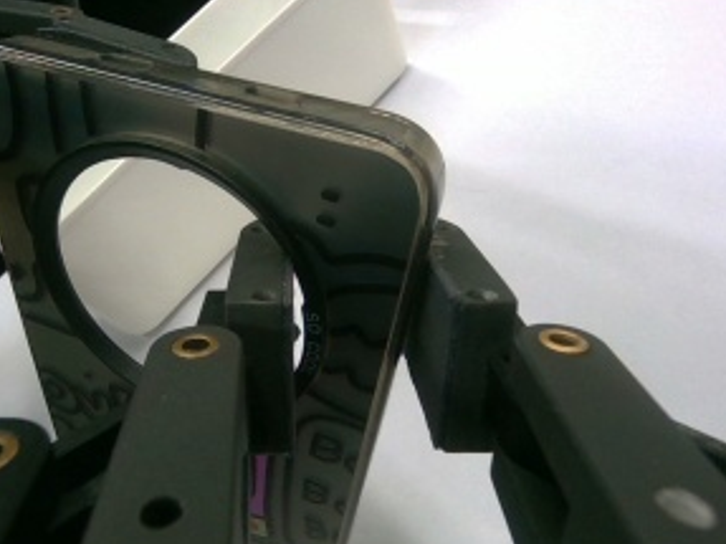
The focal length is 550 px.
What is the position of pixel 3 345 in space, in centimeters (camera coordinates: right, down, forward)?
(-26.9, 5.5, 38.5)

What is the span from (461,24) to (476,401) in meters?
0.377

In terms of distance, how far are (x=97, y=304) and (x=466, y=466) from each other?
0.208m

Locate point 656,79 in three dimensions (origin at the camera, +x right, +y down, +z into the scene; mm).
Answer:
(146, -96, 290)

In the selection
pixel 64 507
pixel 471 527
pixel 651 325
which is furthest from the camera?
pixel 651 325

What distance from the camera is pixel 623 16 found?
331mm

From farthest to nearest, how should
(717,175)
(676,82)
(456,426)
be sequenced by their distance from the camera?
1. (676,82)
2. (717,175)
3. (456,426)

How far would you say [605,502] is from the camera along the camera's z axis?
0.168 ft

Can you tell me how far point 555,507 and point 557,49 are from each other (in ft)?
1.072

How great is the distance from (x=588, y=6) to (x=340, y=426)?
1.138 feet

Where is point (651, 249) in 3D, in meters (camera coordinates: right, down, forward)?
(0.115, -0.009, 0.234)

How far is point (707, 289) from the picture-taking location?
0.215 meters

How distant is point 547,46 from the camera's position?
0.343 meters

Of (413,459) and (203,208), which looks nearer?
(413,459)

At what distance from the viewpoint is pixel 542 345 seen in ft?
0.248

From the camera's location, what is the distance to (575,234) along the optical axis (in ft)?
0.830

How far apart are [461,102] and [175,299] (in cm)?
21.2

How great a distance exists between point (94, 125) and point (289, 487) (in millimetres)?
81

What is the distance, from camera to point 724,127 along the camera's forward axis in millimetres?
256

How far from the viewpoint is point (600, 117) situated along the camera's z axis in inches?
11.37

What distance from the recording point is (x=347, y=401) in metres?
0.097

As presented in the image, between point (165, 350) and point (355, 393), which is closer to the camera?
point (165, 350)

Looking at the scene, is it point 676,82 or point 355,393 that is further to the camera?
point 676,82
